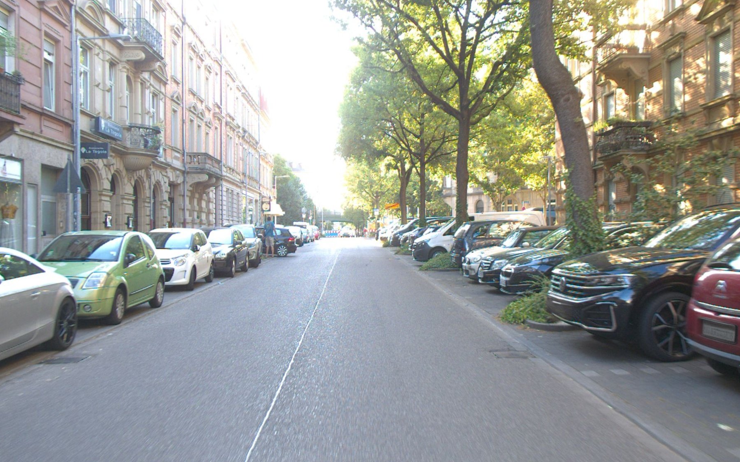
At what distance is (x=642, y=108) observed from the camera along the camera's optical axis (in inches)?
986

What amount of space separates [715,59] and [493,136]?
50.6ft

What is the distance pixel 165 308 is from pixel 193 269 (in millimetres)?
3581

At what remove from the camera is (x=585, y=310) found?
305 inches

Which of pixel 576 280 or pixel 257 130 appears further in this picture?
pixel 257 130

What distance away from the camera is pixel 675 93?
22476 millimetres

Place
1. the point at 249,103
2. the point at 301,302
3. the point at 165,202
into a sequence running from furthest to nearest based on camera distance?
the point at 249,103 → the point at 165,202 → the point at 301,302

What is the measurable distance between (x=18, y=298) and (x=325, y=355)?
3449mm

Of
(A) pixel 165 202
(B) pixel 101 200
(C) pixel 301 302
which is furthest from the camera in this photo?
(A) pixel 165 202

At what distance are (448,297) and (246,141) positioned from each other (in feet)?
149

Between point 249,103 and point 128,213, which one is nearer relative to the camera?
point 128,213

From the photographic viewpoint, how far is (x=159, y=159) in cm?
3186

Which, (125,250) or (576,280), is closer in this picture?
(576,280)

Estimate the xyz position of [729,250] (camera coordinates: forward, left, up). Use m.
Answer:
(6.14, -3.33, -0.17)

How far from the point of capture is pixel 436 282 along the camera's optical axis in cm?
1845

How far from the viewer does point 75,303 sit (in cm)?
898

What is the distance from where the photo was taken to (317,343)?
8738 millimetres

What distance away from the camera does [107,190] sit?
2498 centimetres

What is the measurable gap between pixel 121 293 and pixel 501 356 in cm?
636

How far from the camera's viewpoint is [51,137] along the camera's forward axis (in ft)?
66.5

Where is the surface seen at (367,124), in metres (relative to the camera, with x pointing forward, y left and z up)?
(31.44, 0.11, 4.80)

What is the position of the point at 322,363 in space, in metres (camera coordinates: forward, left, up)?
(7.38, 0.52, -1.40)

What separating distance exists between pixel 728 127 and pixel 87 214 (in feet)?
70.2
